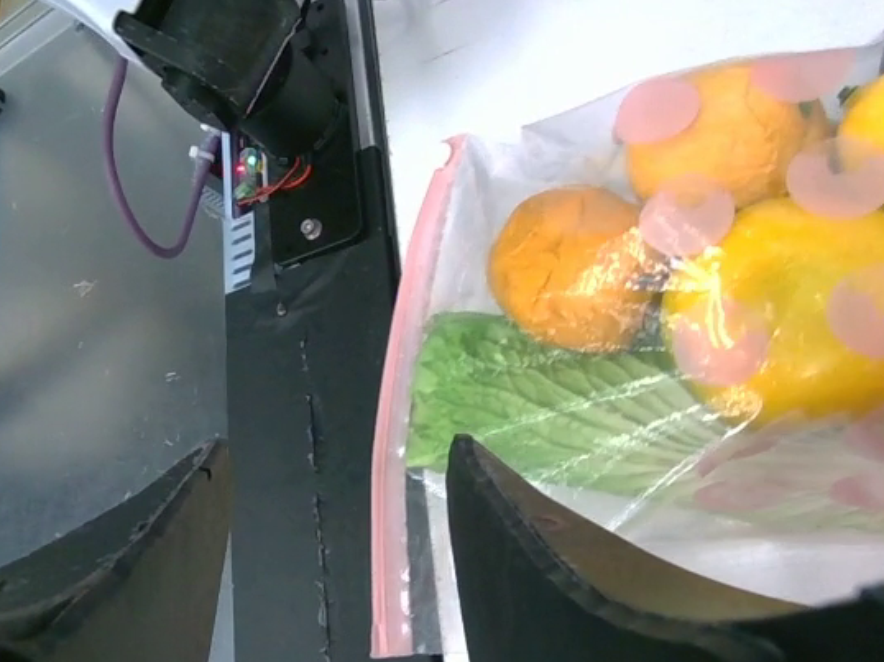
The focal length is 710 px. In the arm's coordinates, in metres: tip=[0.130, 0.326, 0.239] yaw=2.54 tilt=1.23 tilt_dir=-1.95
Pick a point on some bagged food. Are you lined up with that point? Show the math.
Bagged food: at (797, 296)
Spot straight below the gripper: (594, 521)
Error right in the picture ≈ 0.089 m
Error up in the picture ≈ 0.043 m
Picture right, in the arm's axes = (cos(yaw), sin(yaw)) = (cos(2.54), sin(2.54)) = (-0.824, 0.566)
Picture up, in the arm's axes = (-sin(yaw), cos(yaw)) = (-0.566, -0.824)
Move = error right × picture right + error up × picture up = 0.089 × (-0.824, 0.566) + 0.043 × (-0.566, -0.824) = (-0.098, 0.015) m
Goal = tip + move = (0.130, 0.326) + (-0.098, 0.015) = (0.032, 0.341) m
Distance to move = √((-0.098)² + 0.015²) = 0.099 m
Lined up (within 0.02 m)? 0.099 ≥ 0.02, so no
